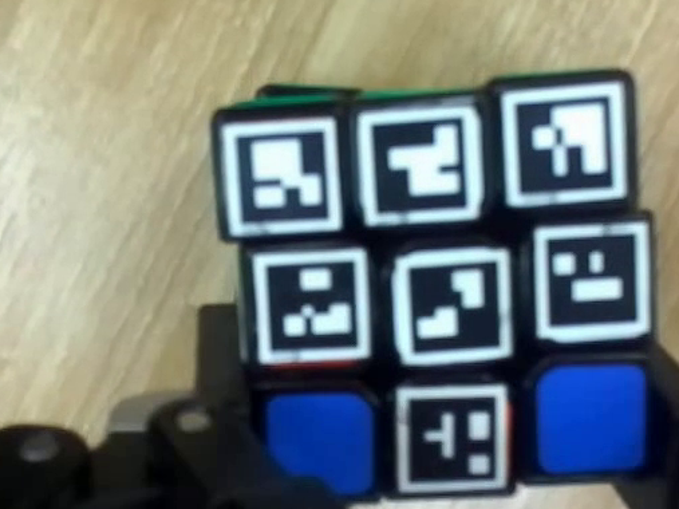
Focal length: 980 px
width check, the black-and-white puzzle cube located at column 449, row 417 vs 31 millimetres: is it wider
(Y/N)
=> N
